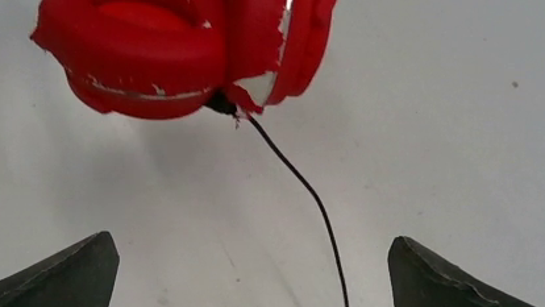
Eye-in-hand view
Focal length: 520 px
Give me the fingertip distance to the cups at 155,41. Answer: Approx. 0.112 m
